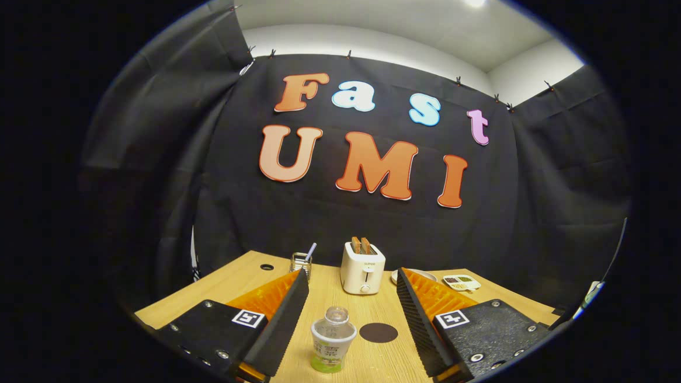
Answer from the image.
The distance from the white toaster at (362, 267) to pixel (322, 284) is 6.2 inches.
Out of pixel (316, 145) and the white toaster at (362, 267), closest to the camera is the white toaster at (362, 267).
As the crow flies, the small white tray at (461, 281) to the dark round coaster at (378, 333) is 18.2 inches.
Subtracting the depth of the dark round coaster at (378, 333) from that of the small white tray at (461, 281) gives 9.9 inches.
